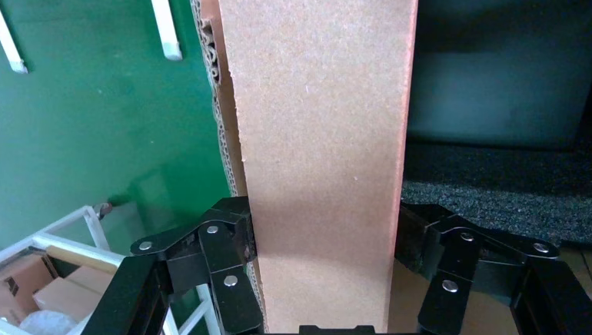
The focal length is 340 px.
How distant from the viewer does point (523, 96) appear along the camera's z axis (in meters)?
0.329

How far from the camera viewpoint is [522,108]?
13.13 inches

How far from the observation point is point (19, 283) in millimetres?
1253

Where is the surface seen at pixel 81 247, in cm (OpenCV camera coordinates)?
(-87.6, 32.8, 133.5)

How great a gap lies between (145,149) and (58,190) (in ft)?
2.998

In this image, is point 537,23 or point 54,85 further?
point 54,85

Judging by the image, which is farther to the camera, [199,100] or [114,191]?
[114,191]

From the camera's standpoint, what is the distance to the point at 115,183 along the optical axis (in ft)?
5.830

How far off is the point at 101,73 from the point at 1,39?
2.022ft

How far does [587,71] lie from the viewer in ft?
1.004

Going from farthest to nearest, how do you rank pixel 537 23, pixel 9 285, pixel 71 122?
pixel 71 122 > pixel 9 285 > pixel 537 23

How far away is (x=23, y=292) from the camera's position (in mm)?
1256

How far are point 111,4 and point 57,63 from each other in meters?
0.495

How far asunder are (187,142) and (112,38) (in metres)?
0.500

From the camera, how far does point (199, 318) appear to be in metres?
1.443

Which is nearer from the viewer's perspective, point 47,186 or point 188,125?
point 188,125

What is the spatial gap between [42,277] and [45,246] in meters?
0.139

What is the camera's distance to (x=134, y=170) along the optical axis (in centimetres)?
166.0

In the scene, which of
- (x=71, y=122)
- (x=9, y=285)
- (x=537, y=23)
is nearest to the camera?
(x=537, y=23)

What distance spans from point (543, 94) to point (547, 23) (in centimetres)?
6.3

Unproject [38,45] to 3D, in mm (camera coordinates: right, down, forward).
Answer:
(-1186, -561, 1524)

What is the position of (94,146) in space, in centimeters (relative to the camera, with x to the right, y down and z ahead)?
(-103.6, -10.8, 169.8)

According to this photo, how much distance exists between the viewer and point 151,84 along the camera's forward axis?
4.498 feet
